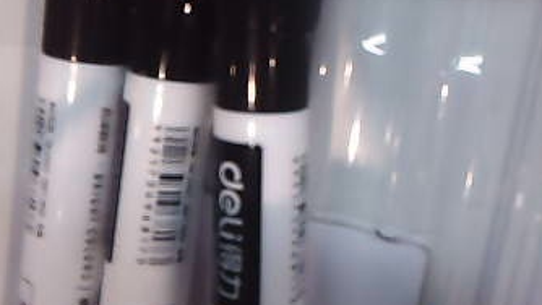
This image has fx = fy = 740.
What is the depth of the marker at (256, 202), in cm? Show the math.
Physical size ~ 1.3 cm
Opposite edges: (214, 201), (303, 205)
Apparent size = sqrt((303 - 214)**2 + (205 - 201)**2) = 89 px
Distance = focal length * physical size / apparent size = 740 * 1.3 / 89 = 10.8 cm
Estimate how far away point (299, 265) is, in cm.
10.9
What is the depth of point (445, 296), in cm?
11.7
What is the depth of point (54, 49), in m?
0.119
